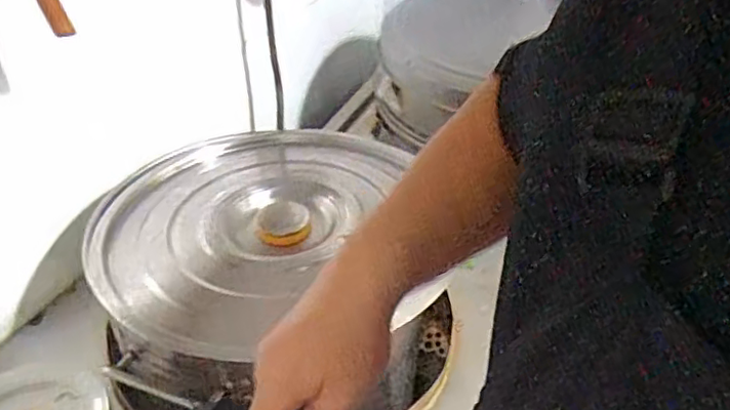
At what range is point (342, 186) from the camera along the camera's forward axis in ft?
2.645

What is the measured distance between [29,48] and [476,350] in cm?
89.9

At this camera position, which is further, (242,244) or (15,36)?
(15,36)

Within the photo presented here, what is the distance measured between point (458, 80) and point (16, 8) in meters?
0.691

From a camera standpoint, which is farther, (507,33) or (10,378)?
(507,33)

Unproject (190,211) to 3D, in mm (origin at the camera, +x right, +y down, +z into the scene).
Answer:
(-210, 8, 780)

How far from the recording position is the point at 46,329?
2.634 feet

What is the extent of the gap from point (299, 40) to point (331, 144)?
610 mm

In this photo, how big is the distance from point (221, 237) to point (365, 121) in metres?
0.715

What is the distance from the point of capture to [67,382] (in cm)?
73.6

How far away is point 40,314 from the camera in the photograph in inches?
32.87

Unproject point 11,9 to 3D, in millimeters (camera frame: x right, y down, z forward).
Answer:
(-523, -289, 958)

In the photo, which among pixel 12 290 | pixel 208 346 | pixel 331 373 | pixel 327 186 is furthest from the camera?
pixel 12 290

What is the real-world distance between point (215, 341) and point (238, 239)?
15.9cm

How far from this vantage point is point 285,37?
1.378 metres

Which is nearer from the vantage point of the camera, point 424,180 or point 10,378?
point 424,180

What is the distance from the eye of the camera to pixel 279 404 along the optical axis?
1.323 feet

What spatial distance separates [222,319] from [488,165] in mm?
326

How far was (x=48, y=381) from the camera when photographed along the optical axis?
2.423 ft

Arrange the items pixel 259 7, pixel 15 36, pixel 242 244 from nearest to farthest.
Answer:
pixel 242 244
pixel 15 36
pixel 259 7

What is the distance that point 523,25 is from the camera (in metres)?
1.111

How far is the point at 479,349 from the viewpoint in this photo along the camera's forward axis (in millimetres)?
757

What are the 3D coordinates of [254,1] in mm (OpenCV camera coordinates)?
(-200, -369, 1176)
